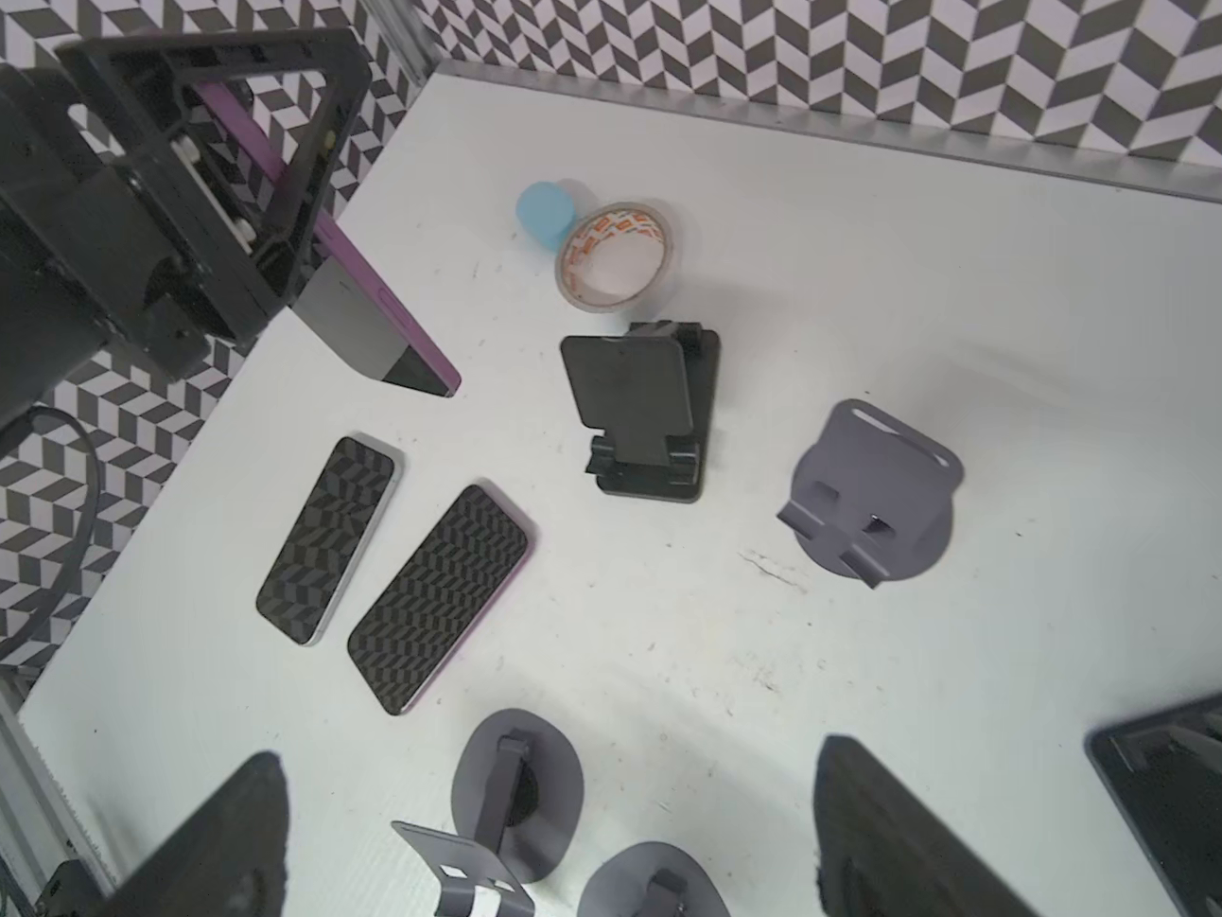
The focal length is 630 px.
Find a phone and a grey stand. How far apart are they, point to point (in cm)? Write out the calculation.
Phone: pixel (410, 629), depth ≈ 43.4 cm
Grey stand: pixel (517, 784), depth ≈ 36.3 cm
Difference across the image ≈ 9.5 cm
Depth difference = 43.4 - 36.3 = 7.1 cm
Distance = √(difference across the image² + depth difference²) = √(9.5² + 7.1²) = 11.9 cm
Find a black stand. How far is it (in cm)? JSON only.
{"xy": [644, 378], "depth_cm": 34.3}
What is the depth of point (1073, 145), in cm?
39.6
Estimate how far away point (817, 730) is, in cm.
33.2
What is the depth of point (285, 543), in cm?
50.2
